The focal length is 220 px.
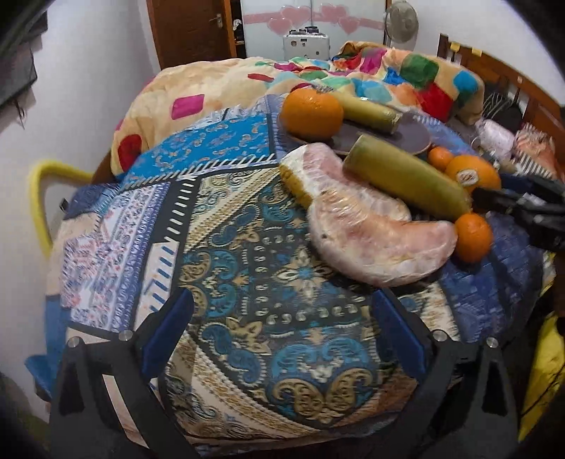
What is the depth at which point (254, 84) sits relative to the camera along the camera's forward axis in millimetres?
481

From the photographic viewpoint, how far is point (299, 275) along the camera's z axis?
134 millimetres

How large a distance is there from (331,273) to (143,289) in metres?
0.135

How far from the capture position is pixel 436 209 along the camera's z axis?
0.455 ft

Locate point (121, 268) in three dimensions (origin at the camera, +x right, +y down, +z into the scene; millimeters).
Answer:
(-136, 34, 143)

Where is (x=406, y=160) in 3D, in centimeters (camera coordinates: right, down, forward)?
(9.1, -5.0, 13.6)

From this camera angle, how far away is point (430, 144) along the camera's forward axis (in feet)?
0.618

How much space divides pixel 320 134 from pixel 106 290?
0.806 feet

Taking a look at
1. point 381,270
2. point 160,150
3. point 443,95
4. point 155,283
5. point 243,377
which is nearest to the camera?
point 243,377

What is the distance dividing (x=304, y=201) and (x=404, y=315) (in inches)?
4.08

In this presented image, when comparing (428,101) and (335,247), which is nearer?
(335,247)

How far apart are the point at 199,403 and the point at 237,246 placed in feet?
0.355

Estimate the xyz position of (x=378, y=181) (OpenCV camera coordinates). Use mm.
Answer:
(71, -35, 148)

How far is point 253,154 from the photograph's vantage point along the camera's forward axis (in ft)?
0.745

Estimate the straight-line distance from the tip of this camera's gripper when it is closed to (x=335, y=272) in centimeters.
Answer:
3.4

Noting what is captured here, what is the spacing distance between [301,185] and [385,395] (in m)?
0.146

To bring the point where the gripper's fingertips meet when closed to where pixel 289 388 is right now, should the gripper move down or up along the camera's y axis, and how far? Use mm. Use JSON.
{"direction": "down", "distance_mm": 45}

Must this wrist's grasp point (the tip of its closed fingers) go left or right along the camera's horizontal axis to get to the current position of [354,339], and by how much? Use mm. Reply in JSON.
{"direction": "right", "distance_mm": 38}

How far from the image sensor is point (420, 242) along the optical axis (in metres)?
0.113

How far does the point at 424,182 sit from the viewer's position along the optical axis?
0.133 metres

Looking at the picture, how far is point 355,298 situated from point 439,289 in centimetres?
6.2

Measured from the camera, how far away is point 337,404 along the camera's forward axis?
8.0 cm

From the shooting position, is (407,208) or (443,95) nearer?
(407,208)

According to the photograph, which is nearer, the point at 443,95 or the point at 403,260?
the point at 403,260

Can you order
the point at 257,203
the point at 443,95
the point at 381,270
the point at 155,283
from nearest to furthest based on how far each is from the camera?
the point at 381,270, the point at 155,283, the point at 257,203, the point at 443,95

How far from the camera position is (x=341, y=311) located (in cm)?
11.5

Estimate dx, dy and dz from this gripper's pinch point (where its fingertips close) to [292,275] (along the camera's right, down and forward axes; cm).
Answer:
(0.6, -0.5, 0.4)
